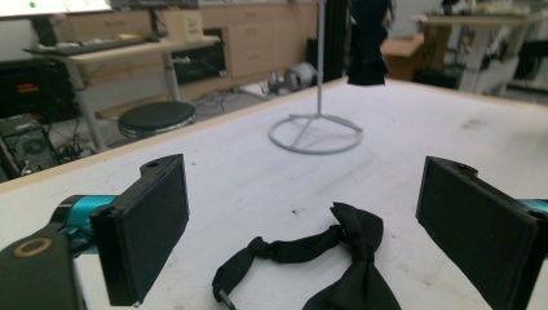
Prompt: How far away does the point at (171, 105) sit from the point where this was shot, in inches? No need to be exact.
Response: Maybe 49 inches.

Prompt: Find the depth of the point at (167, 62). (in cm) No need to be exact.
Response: 186 centimeters, roughly.

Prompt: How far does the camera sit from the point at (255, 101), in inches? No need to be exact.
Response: About 102 inches from the camera.

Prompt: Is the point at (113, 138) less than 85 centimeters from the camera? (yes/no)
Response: No.

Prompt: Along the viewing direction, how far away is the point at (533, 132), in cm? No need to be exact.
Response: Roughly 41 centimeters.

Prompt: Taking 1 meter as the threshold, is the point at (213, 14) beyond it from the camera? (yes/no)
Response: Yes.

